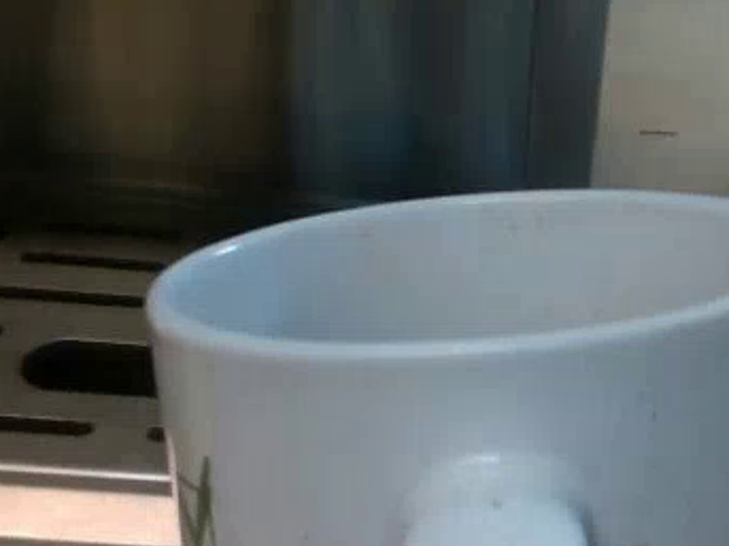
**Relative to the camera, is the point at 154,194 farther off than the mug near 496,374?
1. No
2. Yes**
2

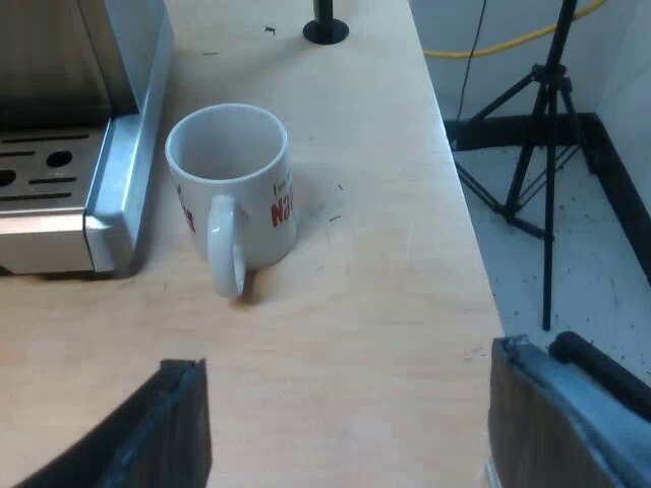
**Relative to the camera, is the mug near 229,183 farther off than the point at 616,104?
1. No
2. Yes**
1

